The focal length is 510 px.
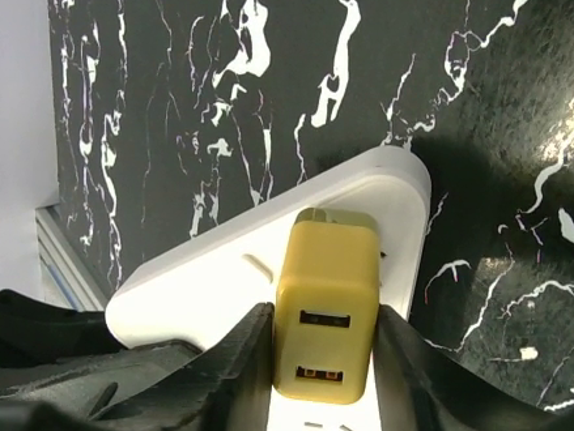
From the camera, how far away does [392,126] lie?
18.7cm

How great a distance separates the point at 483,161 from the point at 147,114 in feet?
0.754

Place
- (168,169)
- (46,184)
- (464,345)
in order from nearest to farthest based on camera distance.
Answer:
(464,345) → (168,169) → (46,184)

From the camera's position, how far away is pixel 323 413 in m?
0.199

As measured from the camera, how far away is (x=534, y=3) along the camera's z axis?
5.52 inches

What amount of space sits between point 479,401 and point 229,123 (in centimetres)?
21.4

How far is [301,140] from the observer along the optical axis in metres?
0.228

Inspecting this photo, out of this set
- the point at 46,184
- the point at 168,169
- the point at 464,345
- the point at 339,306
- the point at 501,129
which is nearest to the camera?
the point at 339,306

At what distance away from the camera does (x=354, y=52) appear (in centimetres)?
19.3

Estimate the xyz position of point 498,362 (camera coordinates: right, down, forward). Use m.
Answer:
(0.076, 0.053, 0.176)

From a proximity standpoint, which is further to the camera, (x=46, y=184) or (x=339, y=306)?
(x=46, y=184)

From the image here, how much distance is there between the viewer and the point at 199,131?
290 millimetres

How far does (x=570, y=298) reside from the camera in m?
0.150

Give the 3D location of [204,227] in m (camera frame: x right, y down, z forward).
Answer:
(-0.049, 0.008, 0.313)

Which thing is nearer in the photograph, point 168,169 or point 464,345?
point 464,345

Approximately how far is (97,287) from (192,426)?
18.75 inches

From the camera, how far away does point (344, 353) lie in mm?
130

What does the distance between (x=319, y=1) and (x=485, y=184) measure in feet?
0.314

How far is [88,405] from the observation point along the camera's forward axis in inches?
8.11

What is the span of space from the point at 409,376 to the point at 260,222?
94 mm

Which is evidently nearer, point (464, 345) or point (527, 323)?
point (527, 323)

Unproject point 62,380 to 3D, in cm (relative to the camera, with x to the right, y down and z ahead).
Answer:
(-8.7, 6.4, 20.1)

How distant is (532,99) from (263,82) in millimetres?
126
